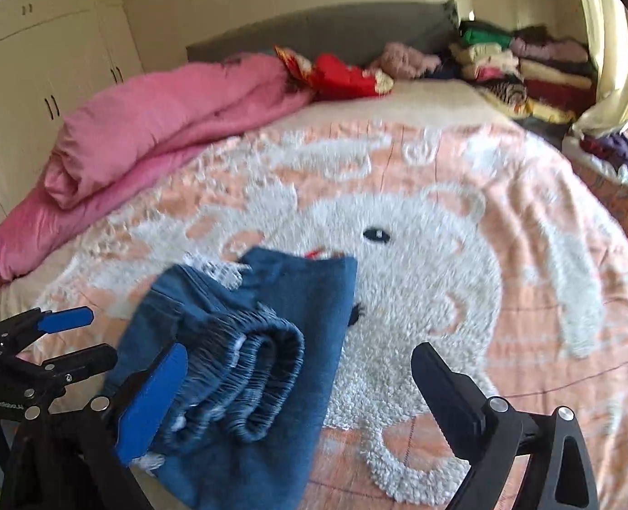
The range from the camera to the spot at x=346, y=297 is 22 centimetres.
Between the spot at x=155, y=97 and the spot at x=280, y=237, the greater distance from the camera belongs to the spot at x=155, y=97.
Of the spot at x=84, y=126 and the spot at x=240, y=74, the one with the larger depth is the spot at x=240, y=74.
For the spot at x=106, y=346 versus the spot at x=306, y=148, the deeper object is the spot at x=306, y=148.
